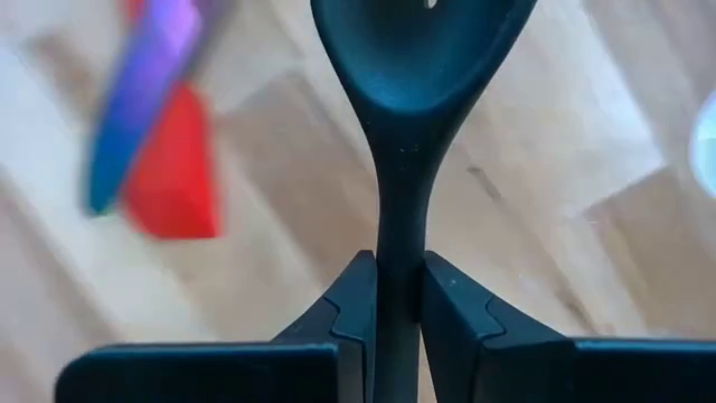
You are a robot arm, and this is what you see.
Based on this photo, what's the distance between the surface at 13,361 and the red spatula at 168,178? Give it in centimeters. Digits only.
11.8
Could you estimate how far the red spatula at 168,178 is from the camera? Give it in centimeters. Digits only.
13.6
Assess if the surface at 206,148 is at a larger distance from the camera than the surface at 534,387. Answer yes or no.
yes
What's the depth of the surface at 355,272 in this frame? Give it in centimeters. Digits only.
8.8
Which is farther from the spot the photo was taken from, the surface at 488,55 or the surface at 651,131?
surface at 651,131
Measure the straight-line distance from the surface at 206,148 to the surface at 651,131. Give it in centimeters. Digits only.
15.7
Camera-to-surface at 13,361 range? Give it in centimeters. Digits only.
16.1
